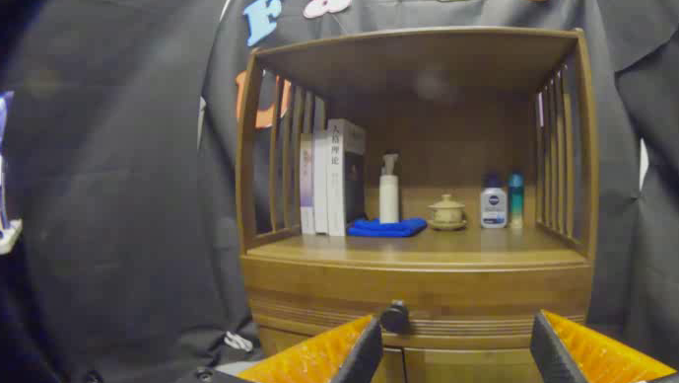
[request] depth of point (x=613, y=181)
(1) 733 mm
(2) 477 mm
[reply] 1
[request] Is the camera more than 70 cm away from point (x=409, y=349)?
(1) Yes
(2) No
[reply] 2
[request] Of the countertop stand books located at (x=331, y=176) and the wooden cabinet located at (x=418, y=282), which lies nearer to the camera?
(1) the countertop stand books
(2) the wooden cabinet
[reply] 2
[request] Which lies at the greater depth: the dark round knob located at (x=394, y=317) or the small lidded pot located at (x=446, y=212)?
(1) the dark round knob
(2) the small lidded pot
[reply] 2
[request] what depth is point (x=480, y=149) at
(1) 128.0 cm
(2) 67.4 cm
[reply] 2
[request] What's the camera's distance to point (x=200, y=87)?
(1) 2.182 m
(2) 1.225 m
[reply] 2
